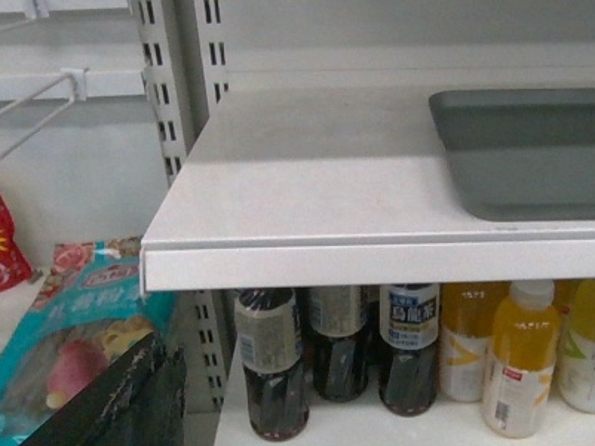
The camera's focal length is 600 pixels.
Estimate the distance from the camera to the shelf located at (304, 169).
Options: 257.3 centimetres | 53.2 centimetres | 24.2 centimetres | 117.0 centimetres
53.2 centimetres
Please report the distance between the lens and the point at (359, 202).
Options: 28.5 centimetres | 47.4 centimetres
47.4 centimetres
closer to camera: the point at (336, 443) or the point at (66, 258)?
Options: the point at (336, 443) | the point at (66, 258)
the point at (336, 443)
How far is it from the shelf located at (304, 169) over to the point at (494, 320)?
Options: 24.4 centimetres | 8.2 centimetres | 14.1 centimetres
24.4 centimetres
Tell me how far into the scene the point at (494, 320) sits, measured from the camera.
Options: 58.2 centimetres | 82.8 centimetres
58.2 centimetres
which one closer to camera, the point at (71, 151) or the point at (435, 209)?
Options: the point at (435, 209) | the point at (71, 151)
the point at (435, 209)
What's the z-distance of the point at (211, 45) from the camera?
Options: 46.6 centimetres | 71.7 centimetres
71.7 centimetres
